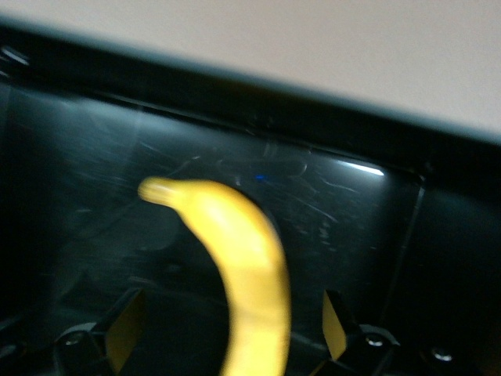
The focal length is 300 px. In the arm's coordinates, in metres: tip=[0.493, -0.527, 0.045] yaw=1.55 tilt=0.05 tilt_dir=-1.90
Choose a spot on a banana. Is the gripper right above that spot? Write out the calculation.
Banana: at (243, 266)
Where the gripper would land: (236, 297)
Offset right in the image ≈ 0.005 m
Offset up in the image ≈ 0.019 m
Image right, in the arm's axes = (cos(yaw), sin(yaw)) = (cos(1.55), sin(1.55)) = (0.021, 1.000)
Image up, in the arm's axes = (-sin(yaw), cos(yaw)) = (-1.000, 0.021)
Move = offset right × image right + offset up × image up = 0.005 × (0.021, 1.000) + 0.019 × (-1.000, 0.021) = (-0.019, 0.005) m
Target = tip + move = (0.493, -0.527) + (-0.019, 0.005) = (0.474, -0.522) m
Length of the move = √((-0.019)² + 0.005²) = 0.01965 m
Lined up (within 0.02 m)? 0.01965 < 0.02, so yes
